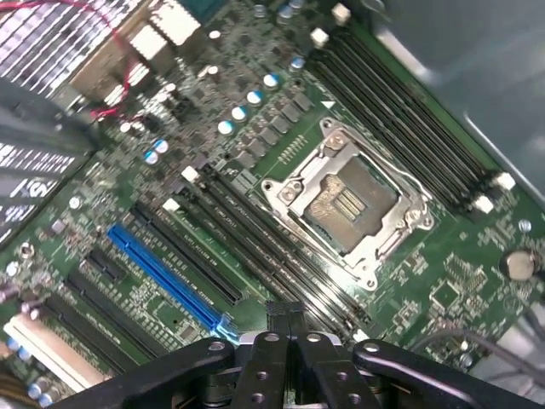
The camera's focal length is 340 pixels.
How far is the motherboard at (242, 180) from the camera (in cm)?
22.5
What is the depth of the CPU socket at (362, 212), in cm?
22.5
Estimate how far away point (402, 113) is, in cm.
21.9
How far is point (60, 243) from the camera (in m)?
0.216
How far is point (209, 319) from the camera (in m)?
0.213
